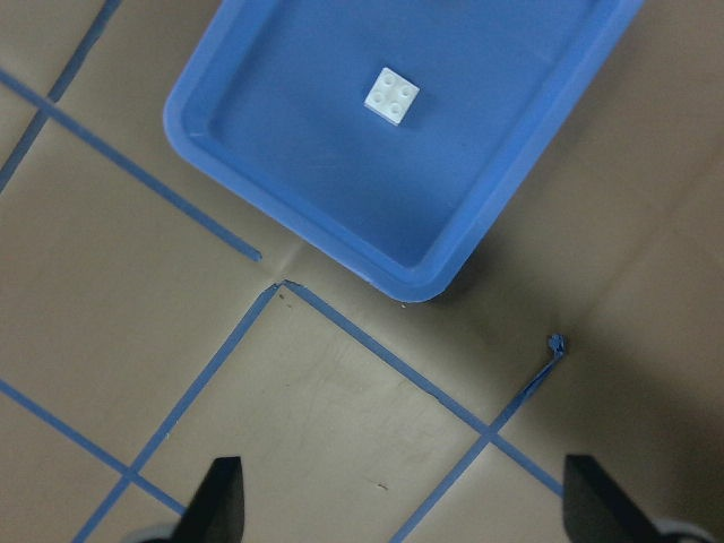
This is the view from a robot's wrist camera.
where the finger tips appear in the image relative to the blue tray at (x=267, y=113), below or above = Below
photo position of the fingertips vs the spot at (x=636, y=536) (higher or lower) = Higher
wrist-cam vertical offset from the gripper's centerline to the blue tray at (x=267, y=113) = Up by 0.16 meters
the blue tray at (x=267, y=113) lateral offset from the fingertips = Left by 0.10 meters
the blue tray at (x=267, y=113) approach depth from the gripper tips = 0.30 meters
